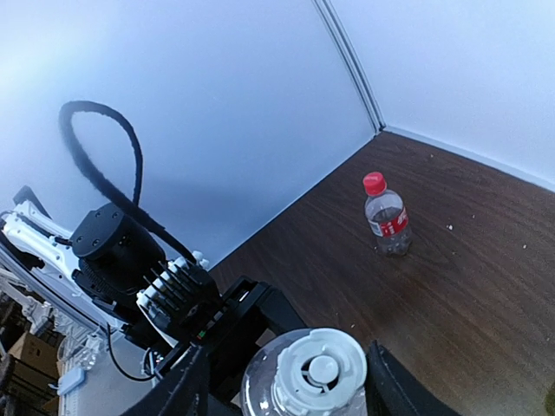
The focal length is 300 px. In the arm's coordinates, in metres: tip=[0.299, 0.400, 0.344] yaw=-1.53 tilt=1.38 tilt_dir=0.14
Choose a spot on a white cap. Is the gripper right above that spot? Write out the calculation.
White cap: at (321, 374)
Spot straight below the gripper: (286, 363)
Error right in the image ≈ 0.013 m
Error up in the image ≈ -0.007 m
Image right, in the arm's axes = (cos(yaw), sin(yaw)) = (cos(-1.53), sin(-1.53)) = (0.041, -0.999)
Image up, in the arm's axes = (-sin(yaw), cos(yaw)) = (0.999, 0.041)
Move = error right × image right + error up × image up = 0.013 × (0.041, -0.999) + (-0.007) × (0.999, 0.041) = (-0.006, -0.013) m
Target = tip + move = (0.299, 0.400) + (-0.006, -0.013) = (0.293, 0.387) m
Distance to move = √((-0.006)² + (-0.013)²) = 0.014 m
Lined up (within 0.02 m)? 0.014 < 0.02, so yes
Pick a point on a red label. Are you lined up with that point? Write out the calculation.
Red label: at (388, 229)
Spot straight below the gripper: (286, 363)
Error right in the image ≈ 0.053 m
Error up in the image ≈ 0.280 m
Image right, in the arm's axes = (cos(yaw), sin(yaw)) = (cos(-1.53), sin(-1.53)) = (0.041, -0.999)
Image up, in the arm's axes = (-sin(yaw), cos(yaw)) = (0.999, 0.041)
Move = error right × image right + error up × image up = 0.053 × (0.041, -0.999) + 0.280 × (0.999, 0.041) = (0.282, -0.041) m
Target = tip + move = (0.299, 0.400) + (0.282, -0.041) = (0.581, 0.359) m
Distance to move = √(0.282² + (-0.041)²) = 0.285 m
Lined up (within 0.02 m)? 0.285 ≥ 0.02, so no
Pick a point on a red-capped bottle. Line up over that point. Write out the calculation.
Red-capped bottle: at (384, 208)
Spot straight below the gripper: (286, 363)
Error right in the image ≈ 0.060 m
Error up in the image ≈ 0.289 m
Image right, in the arm's axes = (cos(yaw), sin(yaw)) = (cos(-1.53), sin(-1.53)) = (0.041, -0.999)
Image up, in the arm's axes = (-sin(yaw), cos(yaw)) = (0.999, 0.041)
Move = error right × image right + error up × image up = 0.060 × (0.041, -0.999) + 0.289 × (0.999, 0.041) = (0.291, -0.048) m
Target = tip + move = (0.299, 0.400) + (0.291, -0.048) = (0.590, 0.352) m
Distance to move = √(0.291² + (-0.048)²) = 0.295 m
Lined up before the move (within 0.02 m)? 0.295 ≥ 0.02, so no
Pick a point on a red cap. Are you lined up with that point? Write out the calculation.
Red cap: at (375, 182)
Spot straight below the gripper: (286, 363)
Error right in the image ≈ 0.061 m
Error up in the image ≈ 0.294 m
Image right, in the arm's axes = (cos(yaw), sin(yaw)) = (cos(-1.53), sin(-1.53)) = (0.041, -0.999)
Image up, in the arm's axes = (-sin(yaw), cos(yaw)) = (0.999, 0.041)
Move = error right × image right + error up × image up = 0.061 × (0.041, -0.999) + 0.294 × (0.999, 0.041) = (0.296, -0.049) m
Target = tip + move = (0.299, 0.400) + (0.296, -0.049) = (0.595, 0.351) m
Distance to move = √(0.296² + (-0.049)²) = 0.300 m
Lined up (within 0.02 m)? 0.300 ≥ 0.02, so no
